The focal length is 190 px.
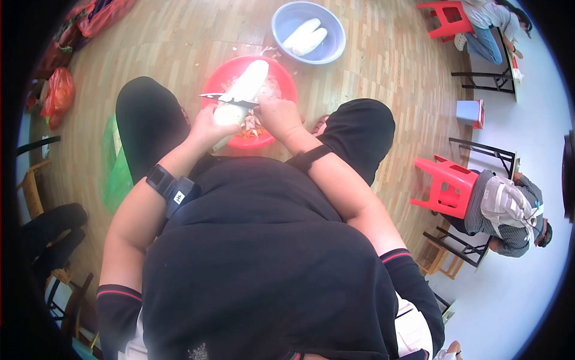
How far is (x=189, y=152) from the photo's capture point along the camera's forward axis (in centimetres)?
25.8

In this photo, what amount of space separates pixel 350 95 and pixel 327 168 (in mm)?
628

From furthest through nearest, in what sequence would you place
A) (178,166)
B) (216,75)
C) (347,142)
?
(216,75) > (347,142) > (178,166)

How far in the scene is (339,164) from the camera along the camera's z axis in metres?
0.322

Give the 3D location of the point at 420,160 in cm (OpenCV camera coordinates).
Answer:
(81.7, -10.5, 102.5)

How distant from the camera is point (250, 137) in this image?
647 mm

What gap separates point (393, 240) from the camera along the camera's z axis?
23.0cm

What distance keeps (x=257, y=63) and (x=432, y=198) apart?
1.244 meters

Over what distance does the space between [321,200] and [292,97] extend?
457mm

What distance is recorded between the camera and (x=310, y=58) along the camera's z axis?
2.264 ft

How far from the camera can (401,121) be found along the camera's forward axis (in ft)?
3.105

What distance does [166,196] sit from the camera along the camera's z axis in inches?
8.86

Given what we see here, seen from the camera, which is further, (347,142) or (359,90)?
(359,90)

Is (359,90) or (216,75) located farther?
(359,90)

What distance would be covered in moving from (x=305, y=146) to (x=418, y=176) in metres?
1.194

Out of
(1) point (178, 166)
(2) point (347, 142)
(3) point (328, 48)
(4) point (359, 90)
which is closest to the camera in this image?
(1) point (178, 166)

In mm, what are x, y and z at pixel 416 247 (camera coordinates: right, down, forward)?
(1179, 699, 1447)

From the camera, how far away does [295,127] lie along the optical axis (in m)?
0.348

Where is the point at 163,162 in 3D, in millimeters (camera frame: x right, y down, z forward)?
(-208, -21, 232)

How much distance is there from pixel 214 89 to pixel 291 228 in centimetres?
56.4

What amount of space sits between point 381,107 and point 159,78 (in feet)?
2.512

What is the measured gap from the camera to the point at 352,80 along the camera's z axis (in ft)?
2.529
